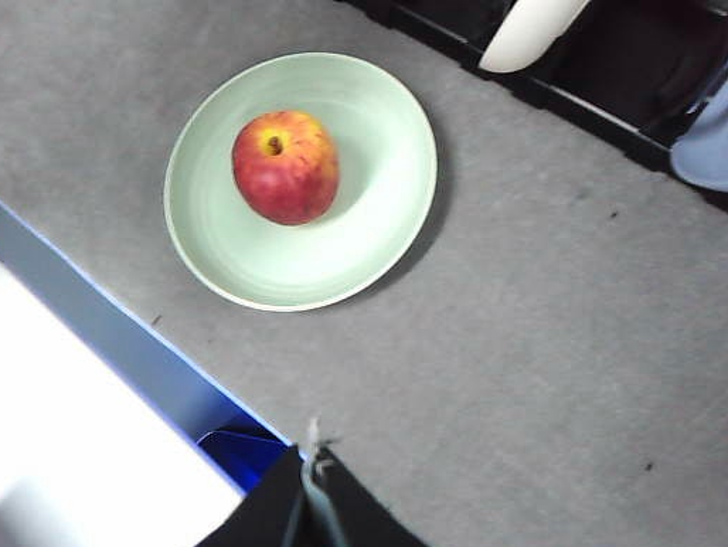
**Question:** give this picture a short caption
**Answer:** red and yellow apple on a plate

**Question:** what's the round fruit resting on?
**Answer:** a pale green plate

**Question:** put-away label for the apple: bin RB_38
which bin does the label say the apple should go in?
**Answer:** bin RB_38

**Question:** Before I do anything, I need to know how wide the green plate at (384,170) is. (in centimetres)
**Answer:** About 19.7 centimetres, judging by the image.

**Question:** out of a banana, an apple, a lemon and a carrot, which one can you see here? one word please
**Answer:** apple

